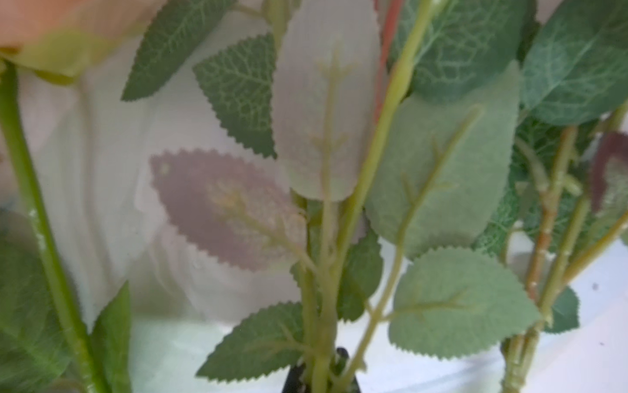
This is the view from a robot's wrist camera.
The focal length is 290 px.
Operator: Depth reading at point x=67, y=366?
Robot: 0.098 metres, roughly.
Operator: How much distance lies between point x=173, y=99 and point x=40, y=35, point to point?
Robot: My estimate is 0.033 metres.
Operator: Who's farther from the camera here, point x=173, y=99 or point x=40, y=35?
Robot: It would be point x=173, y=99.
